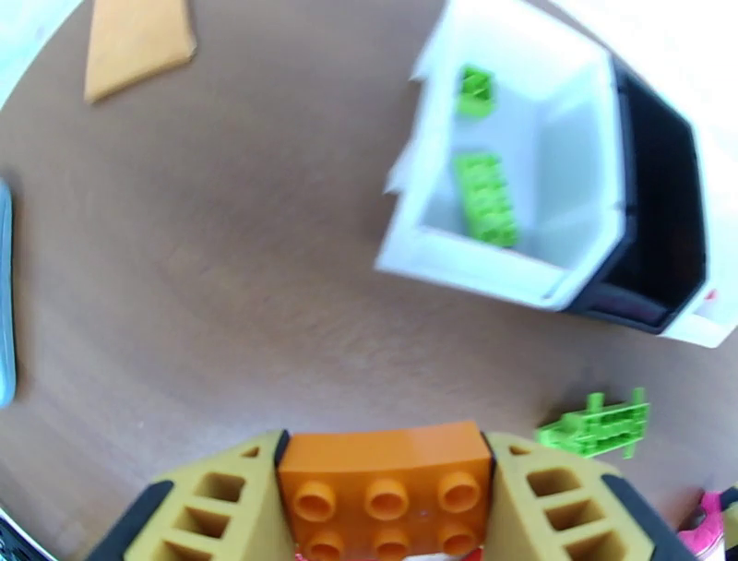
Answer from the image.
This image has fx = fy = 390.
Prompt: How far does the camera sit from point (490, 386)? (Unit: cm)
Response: 23.5 centimeters.

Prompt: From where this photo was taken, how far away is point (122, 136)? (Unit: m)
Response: 0.203 meters.

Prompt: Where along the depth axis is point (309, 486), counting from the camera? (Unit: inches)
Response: 2.7 inches.

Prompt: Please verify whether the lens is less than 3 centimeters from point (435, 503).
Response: No.

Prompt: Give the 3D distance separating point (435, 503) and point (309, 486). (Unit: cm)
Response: 2.7 centimeters.

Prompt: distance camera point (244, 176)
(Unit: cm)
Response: 21.8 centimeters.

